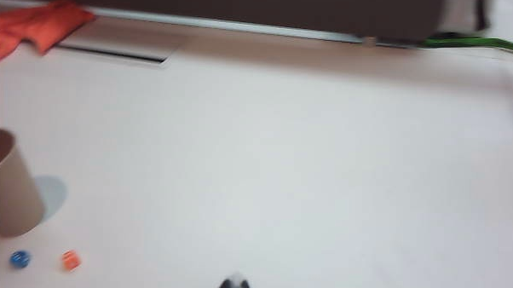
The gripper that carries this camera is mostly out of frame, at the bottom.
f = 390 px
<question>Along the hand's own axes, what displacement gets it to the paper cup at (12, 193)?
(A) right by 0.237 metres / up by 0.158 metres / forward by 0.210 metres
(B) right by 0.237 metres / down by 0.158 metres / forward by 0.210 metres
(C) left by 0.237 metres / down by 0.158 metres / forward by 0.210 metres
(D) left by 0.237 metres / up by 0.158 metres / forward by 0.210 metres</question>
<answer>C</answer>
